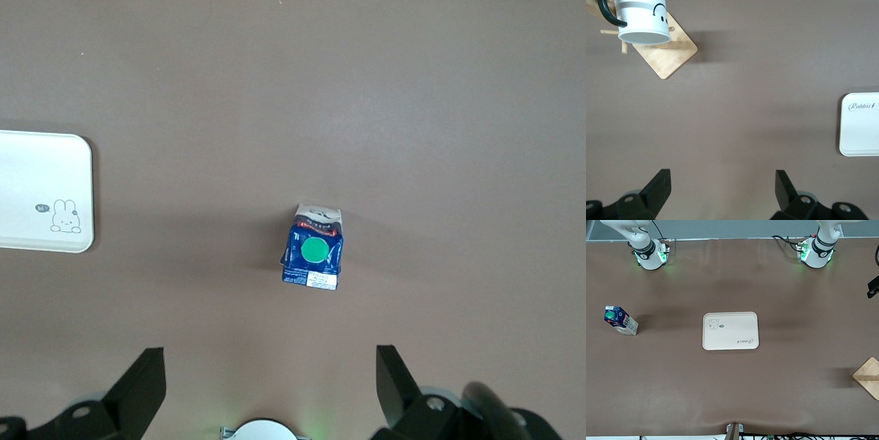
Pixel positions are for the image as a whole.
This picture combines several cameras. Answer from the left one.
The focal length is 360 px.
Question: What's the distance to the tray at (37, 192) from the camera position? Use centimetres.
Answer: approximately 67.2 centimetres

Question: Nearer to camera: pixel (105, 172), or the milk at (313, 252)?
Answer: the milk at (313, 252)

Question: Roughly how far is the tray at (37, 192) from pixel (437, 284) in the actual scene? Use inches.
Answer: approximately 30.2 inches

